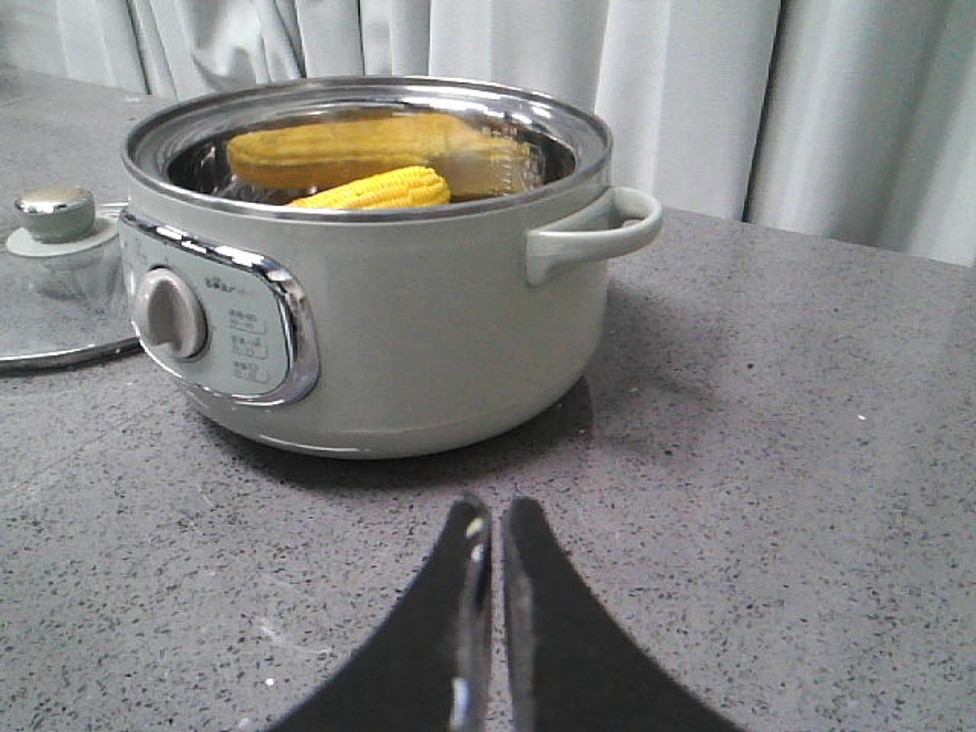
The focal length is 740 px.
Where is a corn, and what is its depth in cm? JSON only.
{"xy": [321, 153], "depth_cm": 45.8}
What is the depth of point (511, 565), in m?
0.092
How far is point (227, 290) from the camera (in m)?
0.293
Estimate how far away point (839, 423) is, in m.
0.395
